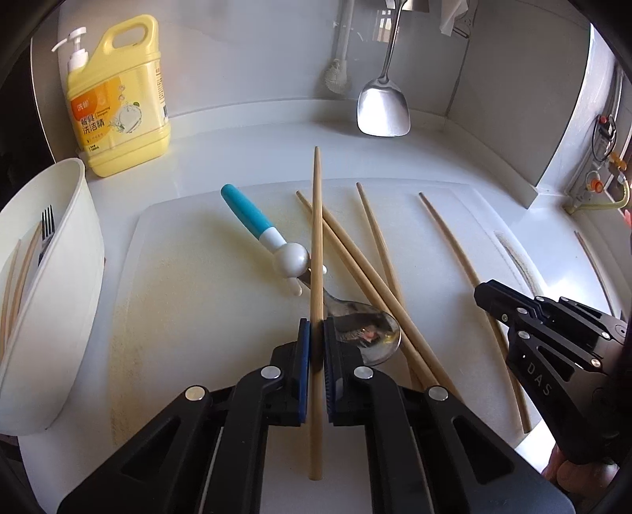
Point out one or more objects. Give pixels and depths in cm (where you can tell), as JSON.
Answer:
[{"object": "blue-handled metal spoon", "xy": [277, 253], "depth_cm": 14.4}, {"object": "dark fork", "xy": [46, 233]}, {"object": "held pale wooden chopstick", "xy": [316, 253], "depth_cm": 14.4}, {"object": "white oval plastic bin", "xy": [75, 285]}]

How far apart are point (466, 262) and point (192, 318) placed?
0.212 m

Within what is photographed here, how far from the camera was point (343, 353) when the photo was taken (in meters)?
0.089

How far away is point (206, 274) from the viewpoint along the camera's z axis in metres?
0.150

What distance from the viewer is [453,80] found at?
1.132ft

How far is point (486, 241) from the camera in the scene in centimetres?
20.2

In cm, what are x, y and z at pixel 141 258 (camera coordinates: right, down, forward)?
(-13.5, -0.4, 15.2)

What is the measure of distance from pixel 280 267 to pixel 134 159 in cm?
29.2

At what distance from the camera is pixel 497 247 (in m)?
0.200

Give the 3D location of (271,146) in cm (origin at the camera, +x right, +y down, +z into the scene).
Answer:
(-5.8, -15.4, 28.7)

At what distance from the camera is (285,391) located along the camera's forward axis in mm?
71

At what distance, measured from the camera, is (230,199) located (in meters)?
0.161

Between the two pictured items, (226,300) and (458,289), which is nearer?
(226,300)

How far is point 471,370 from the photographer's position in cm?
12.3

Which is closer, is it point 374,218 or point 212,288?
point 212,288

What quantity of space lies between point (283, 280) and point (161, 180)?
0.687ft

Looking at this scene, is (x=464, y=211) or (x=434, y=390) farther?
(x=464, y=211)

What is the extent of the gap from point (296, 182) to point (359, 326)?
154 mm
